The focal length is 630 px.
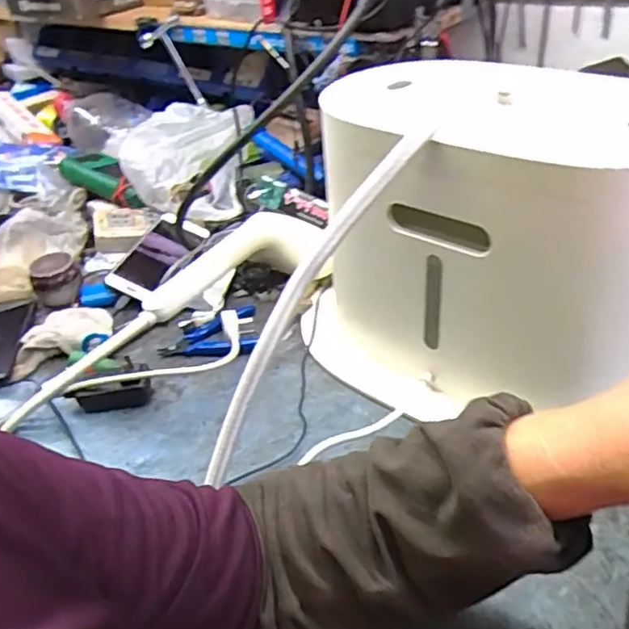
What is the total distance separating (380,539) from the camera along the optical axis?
34.7cm

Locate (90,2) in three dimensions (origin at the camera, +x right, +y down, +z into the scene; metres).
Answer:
(-0.354, -0.493, 0.990)

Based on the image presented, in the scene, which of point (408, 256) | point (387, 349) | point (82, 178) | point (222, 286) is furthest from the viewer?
point (82, 178)

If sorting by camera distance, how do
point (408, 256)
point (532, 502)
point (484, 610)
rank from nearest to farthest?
point (532, 502), point (484, 610), point (408, 256)

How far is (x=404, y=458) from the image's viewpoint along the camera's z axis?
355 mm

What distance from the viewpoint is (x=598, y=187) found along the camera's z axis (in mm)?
444

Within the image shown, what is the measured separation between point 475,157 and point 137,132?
2.031 ft

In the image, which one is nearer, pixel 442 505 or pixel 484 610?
pixel 442 505

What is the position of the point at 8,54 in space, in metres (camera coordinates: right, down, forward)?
(-0.658, -0.559, 1.345)

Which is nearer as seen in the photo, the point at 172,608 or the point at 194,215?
the point at 172,608

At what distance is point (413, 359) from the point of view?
66.1cm

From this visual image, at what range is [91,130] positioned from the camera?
1.12 meters

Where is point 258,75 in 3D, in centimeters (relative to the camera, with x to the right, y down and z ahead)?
(-9.4, -40.2, 105.6)

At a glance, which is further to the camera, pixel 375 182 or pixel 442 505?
pixel 375 182

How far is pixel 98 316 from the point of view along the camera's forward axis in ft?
2.47

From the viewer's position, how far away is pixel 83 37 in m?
1.22

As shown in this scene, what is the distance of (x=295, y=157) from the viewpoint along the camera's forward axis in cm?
93.7

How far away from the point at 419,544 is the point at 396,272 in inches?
12.59

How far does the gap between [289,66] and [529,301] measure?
0.54 meters

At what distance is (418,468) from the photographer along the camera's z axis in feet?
1.13

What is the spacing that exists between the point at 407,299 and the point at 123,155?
535mm

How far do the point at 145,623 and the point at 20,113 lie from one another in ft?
3.66

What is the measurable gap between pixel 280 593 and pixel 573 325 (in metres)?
0.33
